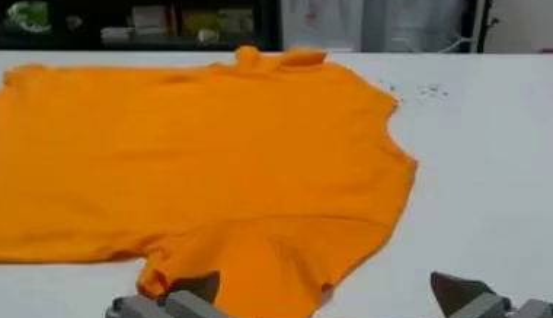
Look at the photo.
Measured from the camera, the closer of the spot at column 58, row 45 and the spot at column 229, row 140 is the spot at column 229, row 140.
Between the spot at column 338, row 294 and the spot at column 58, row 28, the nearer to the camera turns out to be the spot at column 338, row 294.
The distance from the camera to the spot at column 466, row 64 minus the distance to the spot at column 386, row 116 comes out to 14.5 cm.
